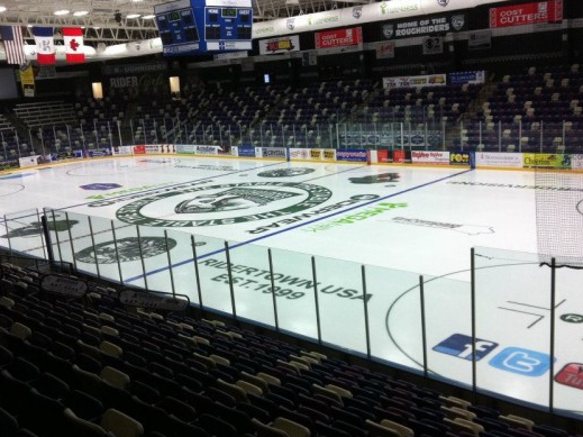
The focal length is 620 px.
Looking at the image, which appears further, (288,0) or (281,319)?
(288,0)

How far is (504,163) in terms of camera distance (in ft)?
81.3

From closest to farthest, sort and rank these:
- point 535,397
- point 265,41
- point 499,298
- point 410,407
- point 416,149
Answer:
point 410,407 < point 535,397 < point 499,298 < point 416,149 < point 265,41

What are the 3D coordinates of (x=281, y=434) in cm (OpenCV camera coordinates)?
(-7, 152, 437)

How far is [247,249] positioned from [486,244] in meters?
7.14

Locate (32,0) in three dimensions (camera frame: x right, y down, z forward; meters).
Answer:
(-10.97, -9.21, 26.18)

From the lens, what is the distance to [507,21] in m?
28.0

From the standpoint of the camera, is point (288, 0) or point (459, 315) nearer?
point (459, 315)

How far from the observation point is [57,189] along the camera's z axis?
27.9 meters

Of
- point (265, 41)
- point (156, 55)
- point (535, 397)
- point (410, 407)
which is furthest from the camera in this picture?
point (156, 55)

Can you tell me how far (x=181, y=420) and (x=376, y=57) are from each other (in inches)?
1319

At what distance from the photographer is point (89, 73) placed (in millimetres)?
49428

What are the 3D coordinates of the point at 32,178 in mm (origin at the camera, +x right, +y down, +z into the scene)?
(-13700, -2135, 32690)

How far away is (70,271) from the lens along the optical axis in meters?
12.9

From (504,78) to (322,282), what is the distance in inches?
960

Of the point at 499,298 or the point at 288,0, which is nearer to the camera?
the point at 499,298

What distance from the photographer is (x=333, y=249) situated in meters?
14.8

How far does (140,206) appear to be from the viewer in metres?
22.2

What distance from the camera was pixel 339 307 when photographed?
28.2ft

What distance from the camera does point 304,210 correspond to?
19.5 m

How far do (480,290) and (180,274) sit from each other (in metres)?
5.18

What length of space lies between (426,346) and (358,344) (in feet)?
3.38

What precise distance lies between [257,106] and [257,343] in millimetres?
32201
